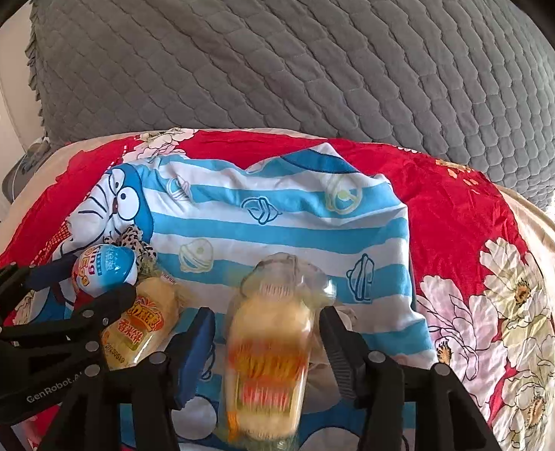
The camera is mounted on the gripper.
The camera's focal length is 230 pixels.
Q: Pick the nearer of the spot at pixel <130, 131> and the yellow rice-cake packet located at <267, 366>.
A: The yellow rice-cake packet located at <267, 366>.
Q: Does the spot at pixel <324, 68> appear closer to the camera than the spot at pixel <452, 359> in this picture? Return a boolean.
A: False
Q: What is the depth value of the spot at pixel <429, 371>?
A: 6.2cm.
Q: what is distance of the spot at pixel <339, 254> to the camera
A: 19.4cm.
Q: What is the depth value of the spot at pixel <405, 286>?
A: 12.9cm.
